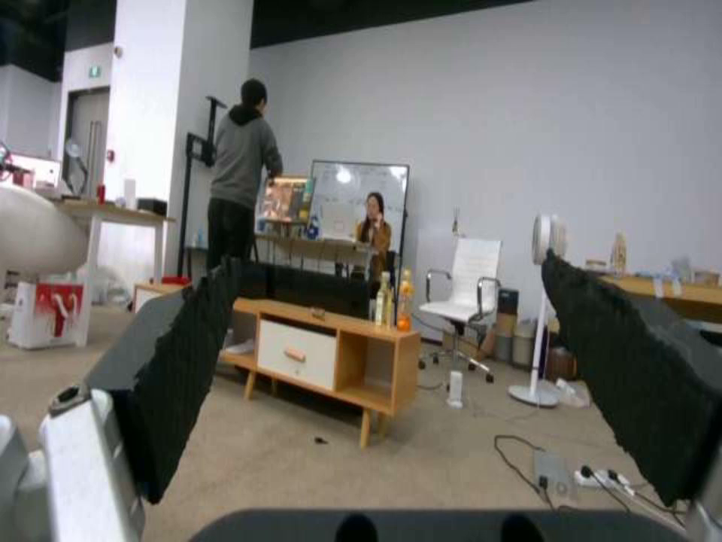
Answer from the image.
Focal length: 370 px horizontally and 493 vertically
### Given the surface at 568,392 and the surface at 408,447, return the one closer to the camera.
Closer: the surface at 408,447

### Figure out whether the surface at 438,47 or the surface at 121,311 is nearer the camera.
It's the surface at 121,311.

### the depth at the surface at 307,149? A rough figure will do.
5.4 m, roughly.

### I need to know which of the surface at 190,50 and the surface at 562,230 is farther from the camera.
The more distant is the surface at 190,50.

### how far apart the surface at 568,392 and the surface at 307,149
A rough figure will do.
My estimate is 4.1 m.

